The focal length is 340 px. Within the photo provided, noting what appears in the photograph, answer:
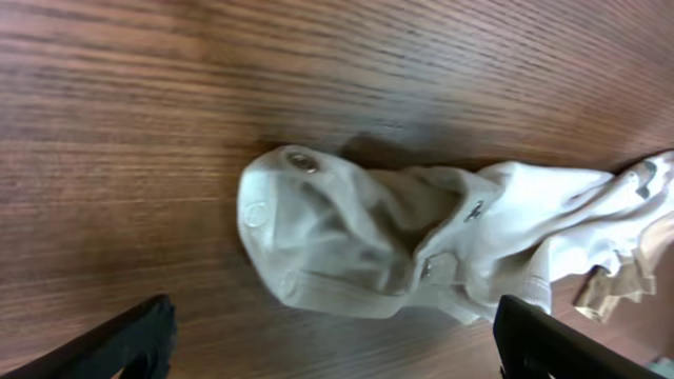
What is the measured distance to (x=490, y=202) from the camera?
14.5cm

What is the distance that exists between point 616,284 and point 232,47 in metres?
0.350

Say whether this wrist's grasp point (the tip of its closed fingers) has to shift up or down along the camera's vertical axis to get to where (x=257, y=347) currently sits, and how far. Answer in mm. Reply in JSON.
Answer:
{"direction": "down", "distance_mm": 33}

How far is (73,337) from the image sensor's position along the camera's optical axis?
10.5 cm

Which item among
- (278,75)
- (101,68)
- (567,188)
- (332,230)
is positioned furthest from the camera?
(567,188)

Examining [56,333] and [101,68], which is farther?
[56,333]

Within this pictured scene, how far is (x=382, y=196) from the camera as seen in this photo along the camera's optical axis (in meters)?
0.131

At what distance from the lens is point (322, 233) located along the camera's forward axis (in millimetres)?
124

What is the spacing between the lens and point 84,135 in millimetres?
85

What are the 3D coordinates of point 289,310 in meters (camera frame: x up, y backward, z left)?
(-0.050, -0.143, 0.021)

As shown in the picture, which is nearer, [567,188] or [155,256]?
[155,256]

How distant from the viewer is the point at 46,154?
0.273ft

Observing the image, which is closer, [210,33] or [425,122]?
[210,33]

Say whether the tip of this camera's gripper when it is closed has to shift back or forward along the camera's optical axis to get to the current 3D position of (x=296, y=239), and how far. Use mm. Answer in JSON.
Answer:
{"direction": "forward", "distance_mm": 27}

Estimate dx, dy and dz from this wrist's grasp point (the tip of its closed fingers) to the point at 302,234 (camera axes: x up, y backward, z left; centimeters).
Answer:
(1.8, -2.6, 1.2)

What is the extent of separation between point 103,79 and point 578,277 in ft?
1.127

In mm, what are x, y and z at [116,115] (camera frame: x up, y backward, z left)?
(19, -87, 57)

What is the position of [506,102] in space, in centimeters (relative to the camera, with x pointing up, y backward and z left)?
(3.9, -15.3, -7.5)

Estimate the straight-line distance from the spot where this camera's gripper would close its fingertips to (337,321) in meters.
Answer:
0.072

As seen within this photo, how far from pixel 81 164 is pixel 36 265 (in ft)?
0.105

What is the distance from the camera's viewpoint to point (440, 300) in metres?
0.175

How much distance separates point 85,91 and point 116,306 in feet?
0.220

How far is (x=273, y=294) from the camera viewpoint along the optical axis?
0.136 meters

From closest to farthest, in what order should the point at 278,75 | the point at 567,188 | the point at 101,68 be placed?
the point at 101,68 → the point at 278,75 → the point at 567,188

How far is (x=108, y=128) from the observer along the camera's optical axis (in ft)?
0.286

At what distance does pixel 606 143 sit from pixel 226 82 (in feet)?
0.758

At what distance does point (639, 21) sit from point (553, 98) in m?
0.065
